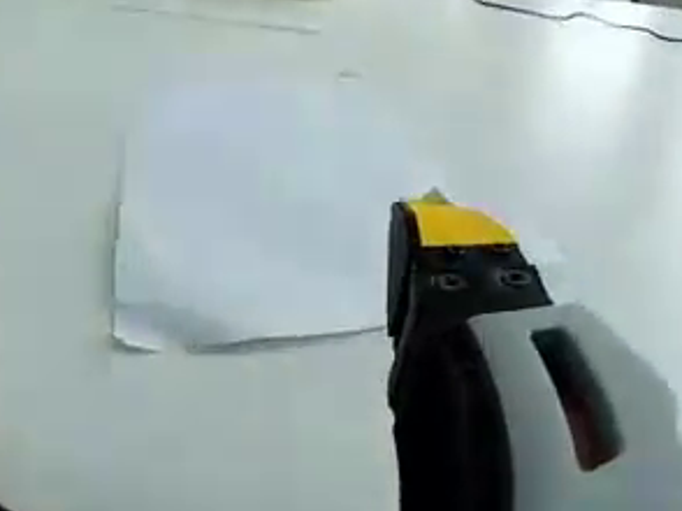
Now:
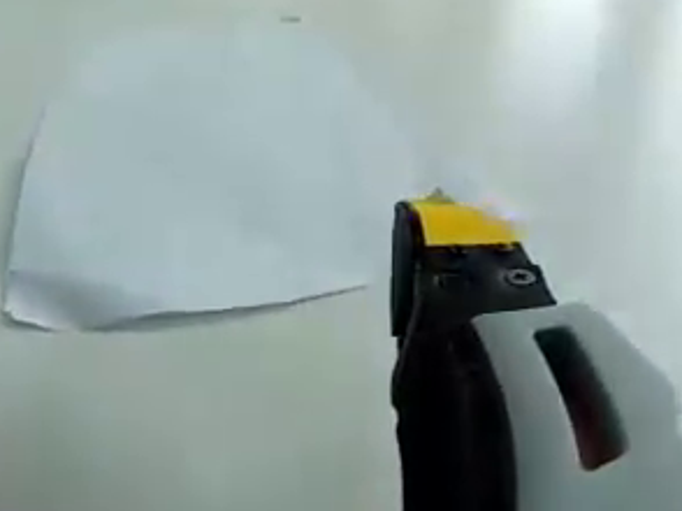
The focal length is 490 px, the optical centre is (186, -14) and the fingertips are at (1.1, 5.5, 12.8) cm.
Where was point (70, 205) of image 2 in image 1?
[165, 239]
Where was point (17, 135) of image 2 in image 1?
[104, 169]
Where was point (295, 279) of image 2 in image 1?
[352, 311]
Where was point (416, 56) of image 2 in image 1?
[465, 114]
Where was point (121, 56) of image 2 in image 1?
[197, 101]
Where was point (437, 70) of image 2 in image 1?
[484, 127]
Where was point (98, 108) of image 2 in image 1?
[181, 149]
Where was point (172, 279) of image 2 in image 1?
[259, 308]
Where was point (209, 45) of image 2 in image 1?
[277, 94]
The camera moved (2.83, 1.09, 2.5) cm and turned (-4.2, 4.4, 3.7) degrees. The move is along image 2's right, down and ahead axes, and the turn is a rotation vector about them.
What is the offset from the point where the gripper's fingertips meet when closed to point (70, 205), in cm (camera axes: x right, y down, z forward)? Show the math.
Match in image 1: (165, 239)
Lens distortion: too large to triangulate
Estimated depth ~ 18.8 cm
Right of the camera ~ -4.9 cm
Down from the camera ~ 9.2 cm
Offset = (right, down, depth) - fingertips = (-4.9, 9.2, 18.8) - (1.1, 5.5, 12.8) = (-6.0, 3.7, 6.0) cm
Is that point where the fingertips would close? no
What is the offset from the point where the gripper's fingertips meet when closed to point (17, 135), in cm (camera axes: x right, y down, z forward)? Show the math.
Match in image 1: (104, 169)
Lens distortion: too large to triangulate
Estimated depth ~ 24.2 cm
Right of the camera ~ -9.0 cm
Down from the camera ~ 8.0 cm
Offset = (right, down, depth) - fingertips = (-9.0, 8.0, 24.2) - (1.1, 5.5, 12.8) = (-10.1, 2.5, 11.4) cm
Is that point where the fingertips would close? no
